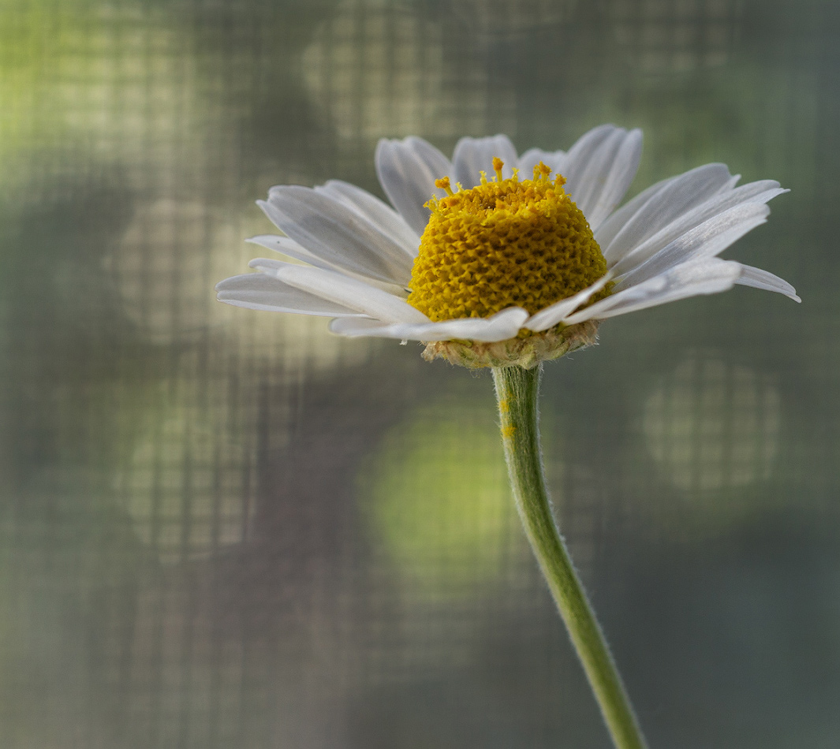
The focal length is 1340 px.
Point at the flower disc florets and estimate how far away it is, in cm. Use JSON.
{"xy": [503, 247], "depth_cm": 6.2}
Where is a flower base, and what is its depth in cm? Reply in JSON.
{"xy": [515, 348], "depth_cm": 6.0}
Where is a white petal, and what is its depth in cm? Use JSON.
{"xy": [440, 329], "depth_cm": 5.5}
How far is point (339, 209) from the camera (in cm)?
6.9
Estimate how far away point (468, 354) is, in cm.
6.1
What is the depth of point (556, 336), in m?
0.060
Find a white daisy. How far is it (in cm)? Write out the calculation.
Position in the image: (502, 247)
Opposite edges: (217, 288), (763, 221)
Span in pixels = sqrt((763 - 217)^2 + (288 - 221)^2) = 550 px
Actual span: about 2.6 cm
Depth = focal length * actual span / span in pixels = 1340 * 2.6 / 550 = 6.3 cm
